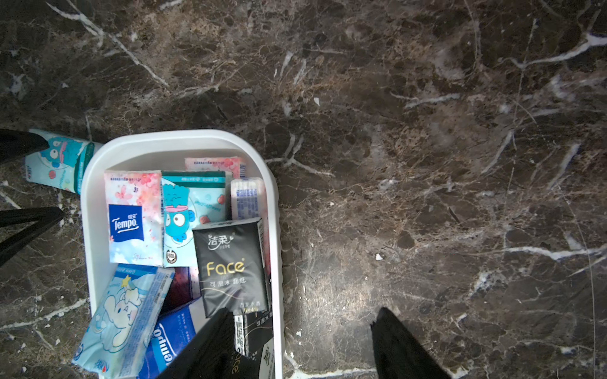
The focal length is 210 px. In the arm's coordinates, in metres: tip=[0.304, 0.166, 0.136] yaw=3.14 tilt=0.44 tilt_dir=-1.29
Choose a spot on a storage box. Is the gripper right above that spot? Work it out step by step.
Storage box: pixel (177, 134)
Where the gripper would land: (317, 241)
Error right in the image ≈ -0.104 m
Error up in the image ≈ 0.090 m
Image right, in the arm's axes = (cos(yaw), sin(yaw)) = (cos(3.14), sin(3.14)) = (-1.000, 0.002)
Image up, in the arm's axes = (-sin(yaw), cos(yaw)) = (-0.002, -1.000)
Move = error right × image right + error up × image up = -0.104 × (-1.000, 0.002) + 0.090 × (-0.002, -1.000) = (0.104, -0.090) m
Target = tip + move = (0.304, 0.166) + (0.104, -0.090) = (0.408, 0.076) m
Length of the move = √(0.104² + (-0.090)²) = 0.138 m
Lined up (within 0.02 m)? 0.138 ≥ 0.02, so no
